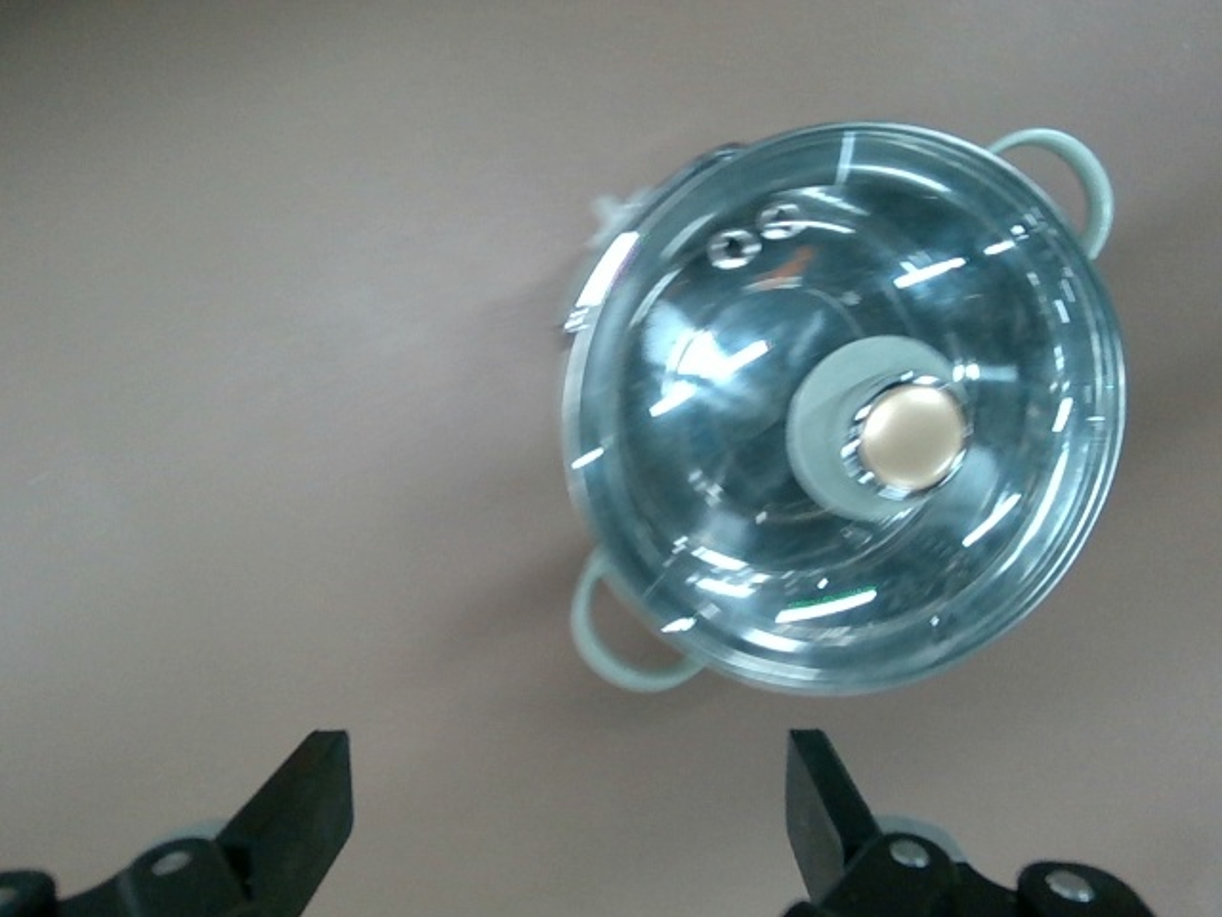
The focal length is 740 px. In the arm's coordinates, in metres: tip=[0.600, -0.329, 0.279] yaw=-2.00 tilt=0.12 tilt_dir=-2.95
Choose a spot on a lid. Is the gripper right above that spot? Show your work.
Lid: pixel (846, 381)
Where the gripper would land: (565, 484)
Offset right in the picture: about 0.103 m
Offset up in the picture: about 0.070 m
Picture right, in the arm's axes = (cos(yaw), sin(yaw)) = (cos(-2.00), sin(-2.00)) = (-0.416, -0.909)
Picture up, in the arm's axes = (-sin(yaw), cos(yaw)) = (0.909, -0.416)
Move = offset right * picture right + offset up * picture up = 0.103 * (-0.416, -0.909) + 0.070 * (0.909, -0.416) = (0.021, -0.123) m
Goal = tip + move = (0.600, -0.329) + (0.021, -0.123) = (0.621, -0.452) m
Length of the move = sqrt(0.021^2 + (-0.123)^2) = 0.125 m
Lined up (within 0.02 m)? 0.125 >= 0.02, so no
